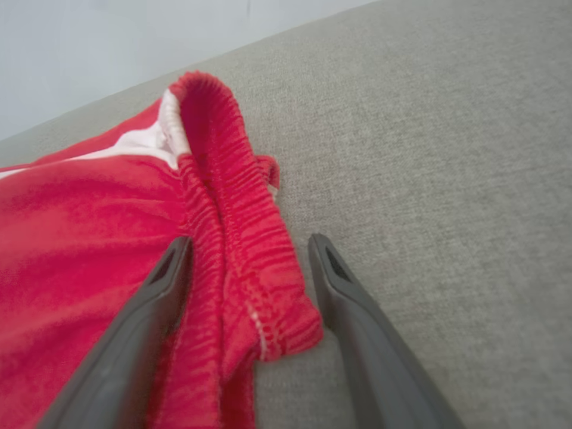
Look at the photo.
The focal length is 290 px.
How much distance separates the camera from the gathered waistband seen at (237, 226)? 3.9 in
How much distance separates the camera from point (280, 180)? 4.7 in
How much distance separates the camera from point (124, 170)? 4.3 in
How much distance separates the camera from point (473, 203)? 3.6 in
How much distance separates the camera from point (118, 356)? 2.3 in
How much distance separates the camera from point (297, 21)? 16.3 in
